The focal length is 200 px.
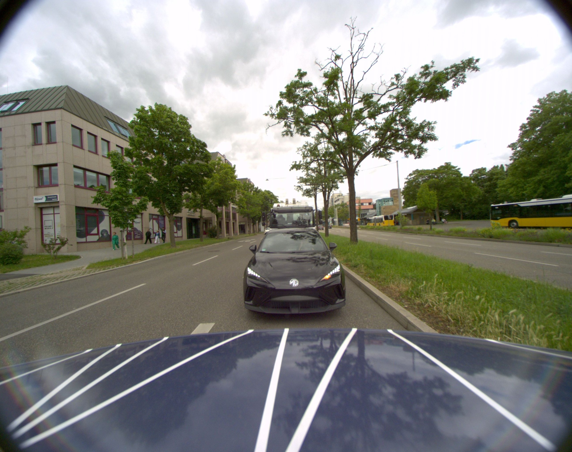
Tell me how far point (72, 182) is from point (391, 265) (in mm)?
22843

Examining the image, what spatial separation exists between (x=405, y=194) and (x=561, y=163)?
23.8 meters

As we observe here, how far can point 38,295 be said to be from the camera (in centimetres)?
568

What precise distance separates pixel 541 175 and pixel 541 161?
3359mm

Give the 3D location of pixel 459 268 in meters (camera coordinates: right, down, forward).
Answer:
(5.17, 1.20, 6.02)

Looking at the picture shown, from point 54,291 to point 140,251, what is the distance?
11.2 metres

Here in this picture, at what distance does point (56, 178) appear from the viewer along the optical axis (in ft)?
60.7

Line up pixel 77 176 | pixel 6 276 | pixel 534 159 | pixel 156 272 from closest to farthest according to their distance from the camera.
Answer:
pixel 156 272 < pixel 6 276 < pixel 77 176 < pixel 534 159

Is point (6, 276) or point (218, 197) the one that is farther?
point (218, 197)

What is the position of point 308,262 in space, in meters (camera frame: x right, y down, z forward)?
(0.40, 0.64, 3.78)

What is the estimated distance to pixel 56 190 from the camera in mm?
15611

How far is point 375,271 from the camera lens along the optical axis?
5.67m

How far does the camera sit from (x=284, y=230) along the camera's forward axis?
925cm

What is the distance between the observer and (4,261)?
10755mm

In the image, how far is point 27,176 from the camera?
51.5 ft

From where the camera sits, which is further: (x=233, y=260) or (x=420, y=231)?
(x=420, y=231)

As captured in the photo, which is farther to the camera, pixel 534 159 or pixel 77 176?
pixel 534 159

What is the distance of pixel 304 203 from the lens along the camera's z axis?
1191 centimetres

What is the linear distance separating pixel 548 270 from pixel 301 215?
8.90m

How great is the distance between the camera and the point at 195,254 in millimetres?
13857

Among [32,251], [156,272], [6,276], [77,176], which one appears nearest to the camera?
[156,272]

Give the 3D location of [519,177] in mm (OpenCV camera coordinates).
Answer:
(28205, -6105, 24379)

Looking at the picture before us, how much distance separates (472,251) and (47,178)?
32944 mm
